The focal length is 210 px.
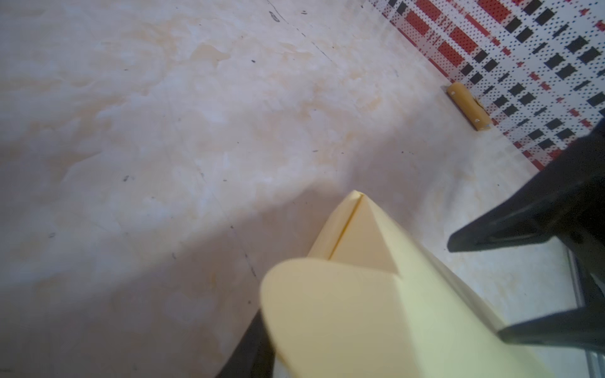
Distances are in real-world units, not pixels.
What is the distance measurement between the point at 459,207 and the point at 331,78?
23.2 centimetres

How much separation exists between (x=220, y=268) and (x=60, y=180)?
100mm

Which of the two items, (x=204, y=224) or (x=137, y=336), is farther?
(x=204, y=224)

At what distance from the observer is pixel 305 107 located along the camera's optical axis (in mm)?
241

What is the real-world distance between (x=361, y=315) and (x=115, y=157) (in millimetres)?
170

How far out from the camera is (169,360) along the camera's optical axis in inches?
4.15

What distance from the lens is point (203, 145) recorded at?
0.167 metres

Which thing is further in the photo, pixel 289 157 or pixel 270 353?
pixel 289 157

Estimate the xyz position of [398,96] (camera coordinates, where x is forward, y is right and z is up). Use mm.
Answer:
(354, 151, 140)

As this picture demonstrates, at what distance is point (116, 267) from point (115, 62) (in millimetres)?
152

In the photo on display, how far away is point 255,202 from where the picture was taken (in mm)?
163

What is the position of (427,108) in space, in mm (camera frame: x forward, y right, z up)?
(380, 214, 131)

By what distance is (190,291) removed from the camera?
0.398 feet

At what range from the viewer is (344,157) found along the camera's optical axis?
0.749ft

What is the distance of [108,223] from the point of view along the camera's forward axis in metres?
0.120

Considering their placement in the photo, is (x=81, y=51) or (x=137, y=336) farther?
(x=81, y=51)

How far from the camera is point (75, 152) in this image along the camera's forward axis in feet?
0.424

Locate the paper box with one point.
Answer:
(377,314)
